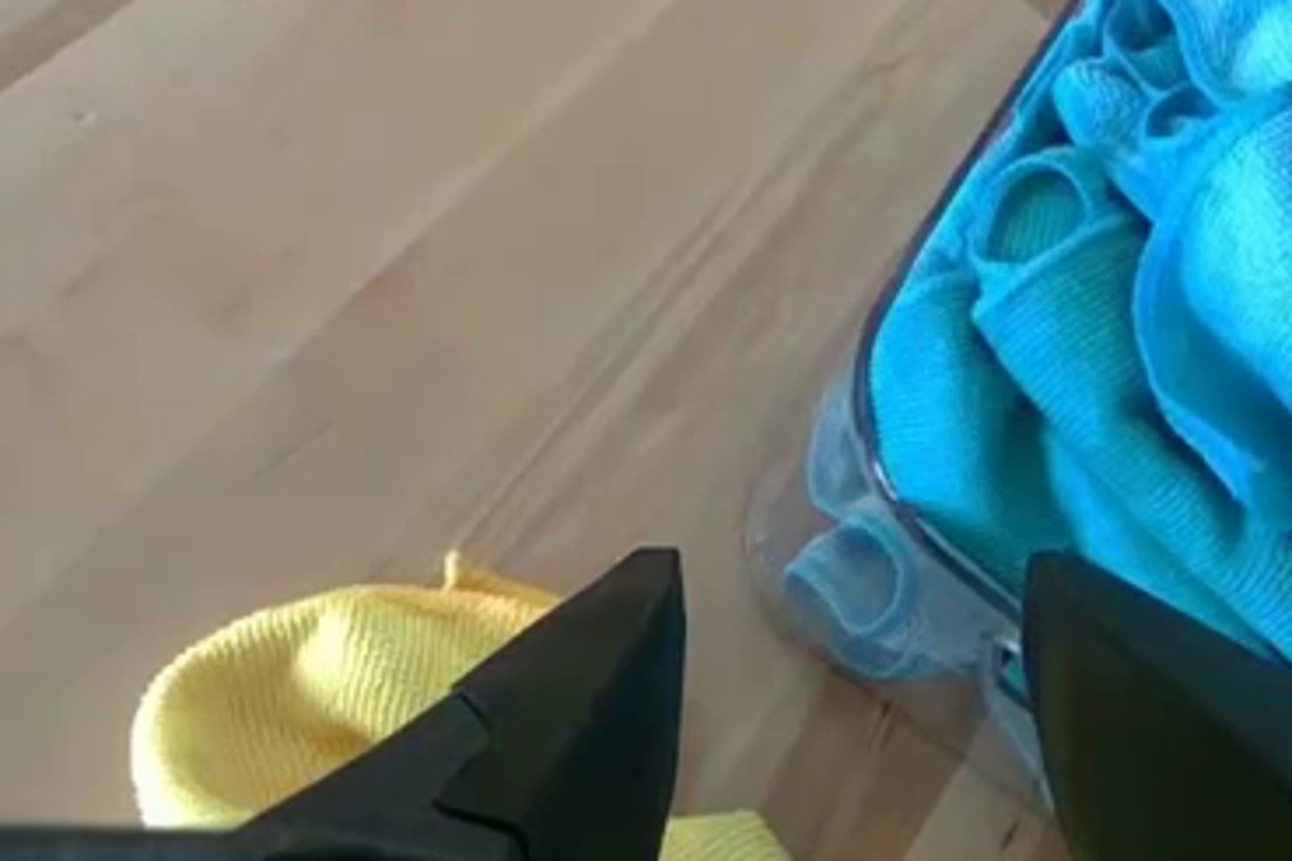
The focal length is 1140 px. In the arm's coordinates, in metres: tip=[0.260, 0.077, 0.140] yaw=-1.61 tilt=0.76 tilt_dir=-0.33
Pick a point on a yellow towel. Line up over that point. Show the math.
Yellow towel: at (309, 680)
Where the gripper would land: (628, 748)
Gap right in the picture ≈ -0.065 m
Gap up in the picture ≈ 0.010 m
Picture right, in the arm's axes = (cos(yaw), sin(yaw)) = (cos(-1.61), sin(-1.61)) = (-0.039, -0.999)
Picture up, in the arm's axes = (-sin(yaw), cos(yaw)) = (0.999, -0.039)
Move = gap right * picture right + gap up * picture up = -0.065 * (-0.039, -0.999) + 0.010 * (0.999, -0.039) = (0.013, 0.065) m
Goal = tip + move = (0.260, 0.077) + (0.013, 0.065) = (0.273, 0.142) m
Distance to move = sqrt(0.013^2 + 0.065^2) = 0.066 m
Lined up before the move (within 0.02 m)? 0.066 >= 0.02, so no
